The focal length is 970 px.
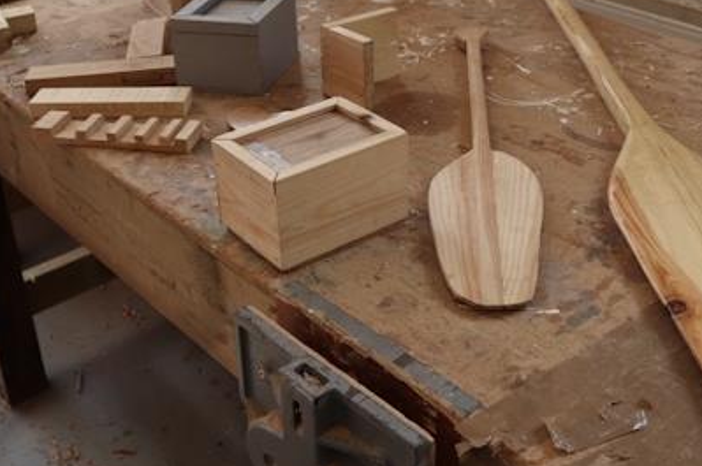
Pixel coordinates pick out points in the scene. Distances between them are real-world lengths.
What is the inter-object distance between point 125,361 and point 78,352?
0.13m

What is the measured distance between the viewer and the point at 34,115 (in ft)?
4.31

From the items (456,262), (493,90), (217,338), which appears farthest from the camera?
(493,90)

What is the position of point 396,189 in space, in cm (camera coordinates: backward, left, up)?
(-103, -5, 5)

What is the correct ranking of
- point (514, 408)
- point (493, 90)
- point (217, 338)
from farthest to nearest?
point (493, 90)
point (217, 338)
point (514, 408)

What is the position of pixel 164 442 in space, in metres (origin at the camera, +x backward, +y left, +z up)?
(-2.11, 0.40, -0.44)

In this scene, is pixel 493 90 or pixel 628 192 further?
pixel 493 90

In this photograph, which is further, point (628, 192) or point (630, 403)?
point (628, 192)

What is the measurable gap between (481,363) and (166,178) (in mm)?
489

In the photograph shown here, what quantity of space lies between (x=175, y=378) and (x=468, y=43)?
1.21 m

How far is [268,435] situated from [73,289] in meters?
1.40

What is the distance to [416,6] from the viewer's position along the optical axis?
166cm

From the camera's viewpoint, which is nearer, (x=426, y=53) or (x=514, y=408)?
(x=514, y=408)

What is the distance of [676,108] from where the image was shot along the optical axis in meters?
1.29

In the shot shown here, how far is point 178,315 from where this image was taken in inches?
46.8

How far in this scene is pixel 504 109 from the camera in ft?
4.25

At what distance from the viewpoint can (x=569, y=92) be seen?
1.34m

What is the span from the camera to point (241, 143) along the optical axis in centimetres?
100

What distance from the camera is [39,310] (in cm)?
218

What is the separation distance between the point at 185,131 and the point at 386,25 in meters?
0.32

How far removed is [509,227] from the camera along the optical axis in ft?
3.28

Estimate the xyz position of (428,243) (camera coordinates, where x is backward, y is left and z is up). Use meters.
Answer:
(-1.02, -0.08, -0.01)

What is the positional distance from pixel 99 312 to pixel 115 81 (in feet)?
4.18
